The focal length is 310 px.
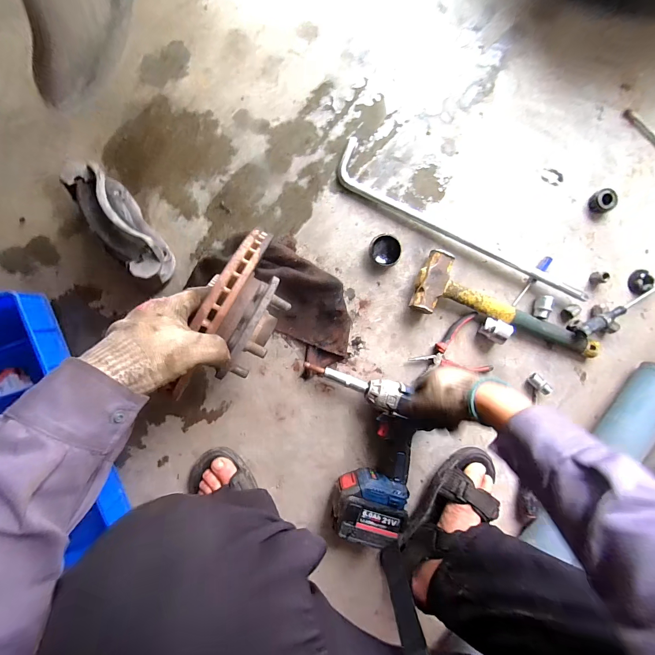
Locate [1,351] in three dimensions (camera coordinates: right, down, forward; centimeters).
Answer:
(-55.8, 4.2, 52.6)

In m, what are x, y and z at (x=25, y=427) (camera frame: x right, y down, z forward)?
(-0.214, 0.071, 0.218)

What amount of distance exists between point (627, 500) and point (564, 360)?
41.6 centimetres

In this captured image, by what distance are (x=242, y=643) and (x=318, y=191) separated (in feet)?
1.86

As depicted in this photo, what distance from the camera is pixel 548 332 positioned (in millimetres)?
564

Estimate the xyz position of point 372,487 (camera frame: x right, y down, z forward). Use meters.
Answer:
(0.074, 0.266, 0.511)

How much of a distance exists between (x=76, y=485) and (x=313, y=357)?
36.8cm

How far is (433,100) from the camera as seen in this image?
1.830ft

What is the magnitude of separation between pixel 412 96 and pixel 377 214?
0.22 m

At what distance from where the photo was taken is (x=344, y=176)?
0.55 metres

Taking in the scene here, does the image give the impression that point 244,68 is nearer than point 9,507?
No

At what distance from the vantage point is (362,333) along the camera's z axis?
22.29 inches

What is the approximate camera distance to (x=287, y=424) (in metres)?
0.57

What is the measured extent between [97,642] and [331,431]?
17.27 inches

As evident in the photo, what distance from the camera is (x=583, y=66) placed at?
571 mm

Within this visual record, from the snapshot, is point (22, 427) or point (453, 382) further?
point (453, 382)

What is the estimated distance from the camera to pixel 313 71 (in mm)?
540

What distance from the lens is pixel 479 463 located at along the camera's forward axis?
1.774ft

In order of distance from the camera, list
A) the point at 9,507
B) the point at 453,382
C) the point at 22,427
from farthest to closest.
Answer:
the point at 453,382, the point at 22,427, the point at 9,507

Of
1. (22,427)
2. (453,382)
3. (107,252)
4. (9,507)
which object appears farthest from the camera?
(107,252)

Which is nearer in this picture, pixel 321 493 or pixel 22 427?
pixel 22 427

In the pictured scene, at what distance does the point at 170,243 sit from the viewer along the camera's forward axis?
53.7cm

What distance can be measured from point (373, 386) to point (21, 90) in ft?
2.65
